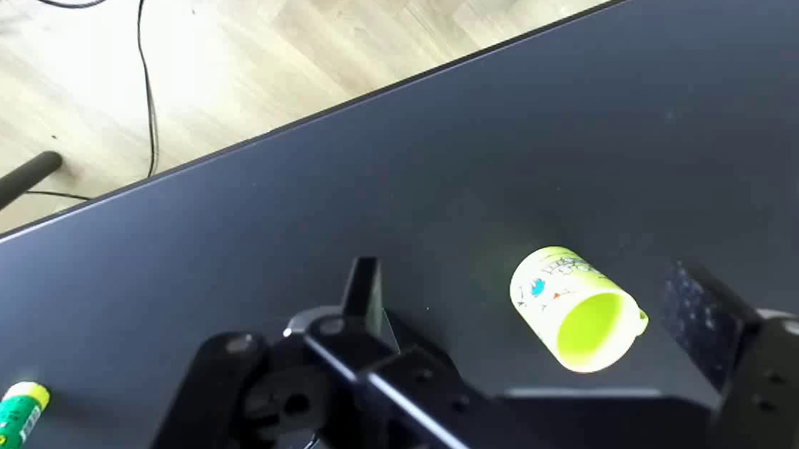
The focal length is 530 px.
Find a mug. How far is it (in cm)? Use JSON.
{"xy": [550, 292], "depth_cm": 48.1}
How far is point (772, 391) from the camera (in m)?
0.088
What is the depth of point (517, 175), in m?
0.503
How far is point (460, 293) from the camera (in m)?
0.533
